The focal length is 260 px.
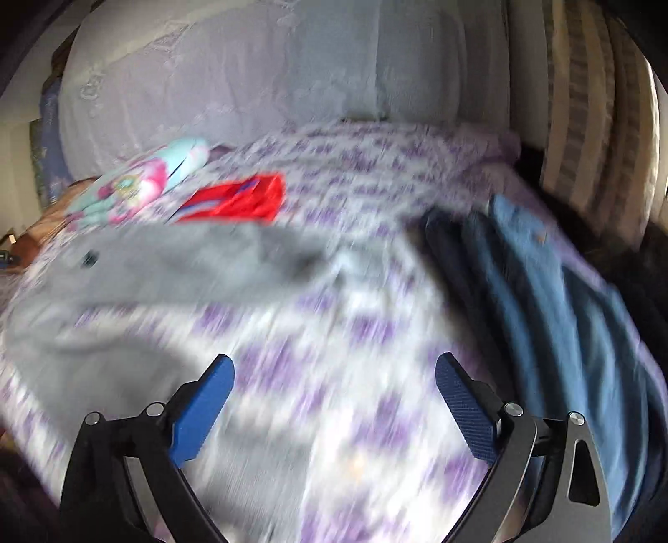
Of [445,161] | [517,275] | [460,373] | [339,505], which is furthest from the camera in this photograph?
[445,161]

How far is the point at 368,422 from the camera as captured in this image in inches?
6.50

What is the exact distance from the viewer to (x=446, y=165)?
1.817ft

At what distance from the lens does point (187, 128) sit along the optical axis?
26.55 inches

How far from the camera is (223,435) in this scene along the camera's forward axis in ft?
0.50

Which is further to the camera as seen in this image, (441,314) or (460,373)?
(441,314)

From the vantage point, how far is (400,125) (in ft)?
1.97

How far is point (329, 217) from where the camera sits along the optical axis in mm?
418

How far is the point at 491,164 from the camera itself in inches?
20.48

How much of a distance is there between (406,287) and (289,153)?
0.55 meters

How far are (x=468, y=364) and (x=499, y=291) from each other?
77 mm

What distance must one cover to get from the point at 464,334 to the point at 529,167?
0.60 m

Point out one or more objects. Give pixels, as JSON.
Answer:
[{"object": "grey pants", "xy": [188, 267]}]

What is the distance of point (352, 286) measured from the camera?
0.29 metres

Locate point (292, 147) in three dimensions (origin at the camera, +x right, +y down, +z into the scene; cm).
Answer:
(-12.0, -38.0, 63.0)

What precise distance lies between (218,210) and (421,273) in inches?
13.11

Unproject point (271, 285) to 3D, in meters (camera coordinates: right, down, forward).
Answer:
(-0.075, 0.000, 0.291)

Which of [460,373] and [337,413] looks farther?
[337,413]
